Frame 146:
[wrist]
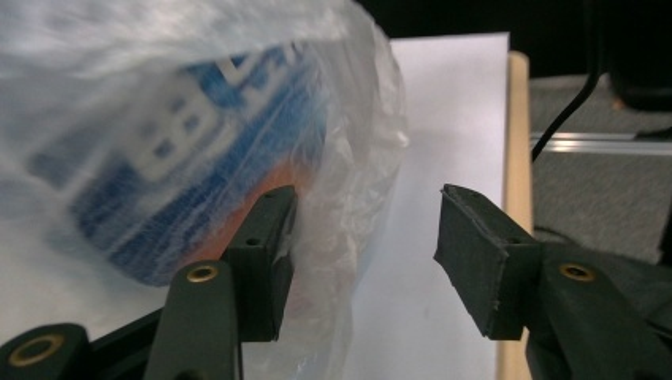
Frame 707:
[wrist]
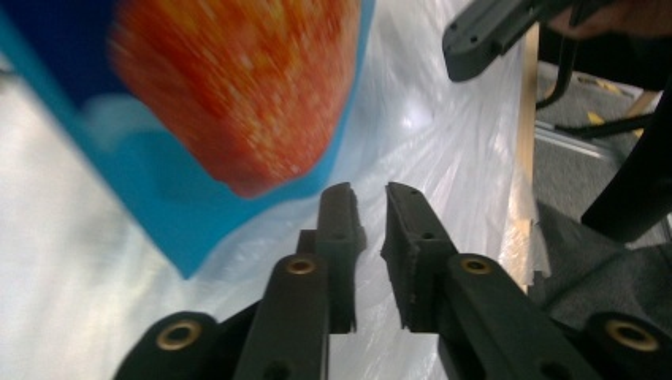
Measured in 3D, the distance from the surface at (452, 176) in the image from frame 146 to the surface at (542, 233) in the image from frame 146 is 86 cm.
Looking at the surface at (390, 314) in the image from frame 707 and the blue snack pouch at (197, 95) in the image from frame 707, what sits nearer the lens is the blue snack pouch at (197, 95) in the image from frame 707.
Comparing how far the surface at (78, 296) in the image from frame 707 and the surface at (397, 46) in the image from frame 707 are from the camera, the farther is the surface at (397, 46) in the image from frame 707.
